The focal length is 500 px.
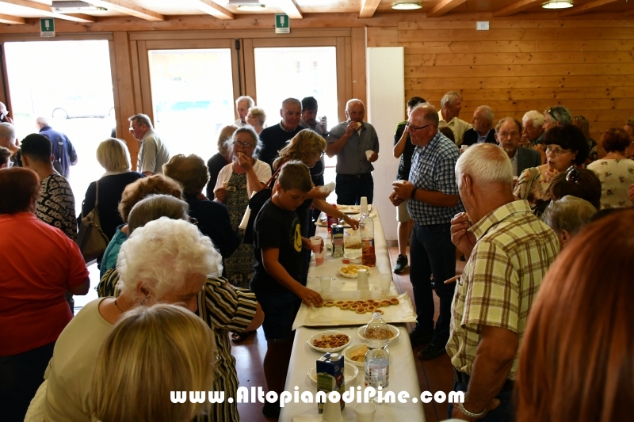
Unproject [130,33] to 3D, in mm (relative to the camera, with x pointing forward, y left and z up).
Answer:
(6250, 2328, 2215)

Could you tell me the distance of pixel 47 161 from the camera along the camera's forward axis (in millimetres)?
3123

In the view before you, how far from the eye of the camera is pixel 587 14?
20.0ft

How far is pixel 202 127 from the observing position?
6.65 meters

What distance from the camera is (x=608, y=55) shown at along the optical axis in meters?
6.18

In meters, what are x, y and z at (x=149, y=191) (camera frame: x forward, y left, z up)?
(2.27, 0.76, 0.09)

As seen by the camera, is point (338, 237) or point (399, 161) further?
point (399, 161)

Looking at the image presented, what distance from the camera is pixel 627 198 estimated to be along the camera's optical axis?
317 cm

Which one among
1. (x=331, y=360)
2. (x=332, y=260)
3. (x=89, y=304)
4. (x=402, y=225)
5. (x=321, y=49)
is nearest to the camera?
(x=89, y=304)

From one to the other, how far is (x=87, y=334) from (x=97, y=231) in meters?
2.06

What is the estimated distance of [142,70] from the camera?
6363 millimetres

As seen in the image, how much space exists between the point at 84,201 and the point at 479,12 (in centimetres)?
500

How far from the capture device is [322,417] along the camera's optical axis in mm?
1602

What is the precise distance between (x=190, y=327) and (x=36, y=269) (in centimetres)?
155

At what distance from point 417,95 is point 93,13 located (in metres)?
3.79

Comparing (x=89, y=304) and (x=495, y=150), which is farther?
(x=495, y=150)

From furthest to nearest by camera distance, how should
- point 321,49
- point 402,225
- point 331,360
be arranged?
1. point 321,49
2. point 402,225
3. point 331,360

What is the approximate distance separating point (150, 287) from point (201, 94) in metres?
5.43

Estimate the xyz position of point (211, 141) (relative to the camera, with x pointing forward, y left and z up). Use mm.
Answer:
(6750, 1415, 940)

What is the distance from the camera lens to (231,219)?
3582 millimetres

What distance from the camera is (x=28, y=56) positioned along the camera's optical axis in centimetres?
650

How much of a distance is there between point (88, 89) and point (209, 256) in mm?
5933

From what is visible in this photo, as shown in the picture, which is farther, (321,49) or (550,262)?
(321,49)
